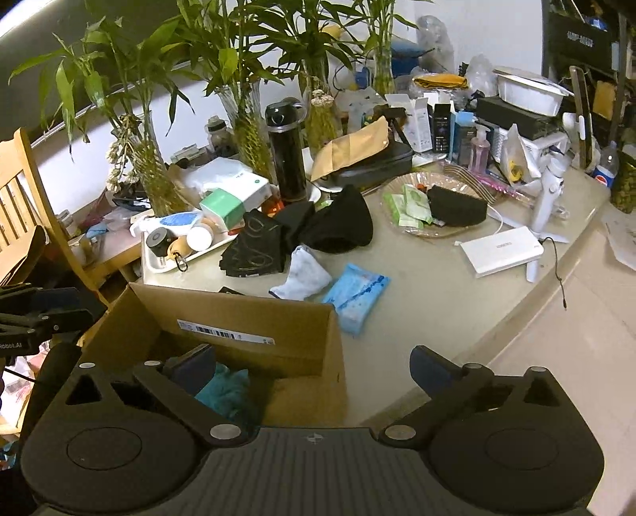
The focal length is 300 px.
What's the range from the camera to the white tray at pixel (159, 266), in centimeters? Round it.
60
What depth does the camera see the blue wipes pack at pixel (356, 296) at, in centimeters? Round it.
47
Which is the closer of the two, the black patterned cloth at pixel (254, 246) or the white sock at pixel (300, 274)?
white sock
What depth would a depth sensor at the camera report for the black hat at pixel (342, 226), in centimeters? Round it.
51
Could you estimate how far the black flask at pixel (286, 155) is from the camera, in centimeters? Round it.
60
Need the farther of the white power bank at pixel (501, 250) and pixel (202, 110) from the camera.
pixel (202, 110)
